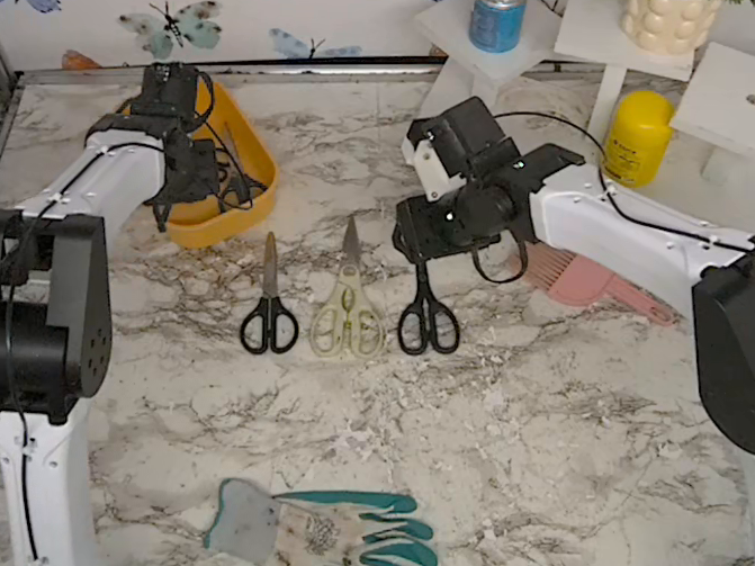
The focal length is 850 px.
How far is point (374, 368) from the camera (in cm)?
95.2
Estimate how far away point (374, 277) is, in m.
1.030
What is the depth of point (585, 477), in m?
0.875
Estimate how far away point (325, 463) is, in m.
0.884
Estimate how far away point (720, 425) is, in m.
0.579
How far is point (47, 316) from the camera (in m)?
0.566
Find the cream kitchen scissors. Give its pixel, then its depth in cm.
(349, 317), 98.3 cm
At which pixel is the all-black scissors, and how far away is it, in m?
(423, 324), 0.983 m
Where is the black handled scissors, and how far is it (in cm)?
(272, 323), 98.3 cm
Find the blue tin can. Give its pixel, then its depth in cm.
(500, 2), 98.6 cm
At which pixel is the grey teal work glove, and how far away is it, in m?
(302, 538), 0.821 m
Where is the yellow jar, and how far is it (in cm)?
(637, 149), 103.7 cm
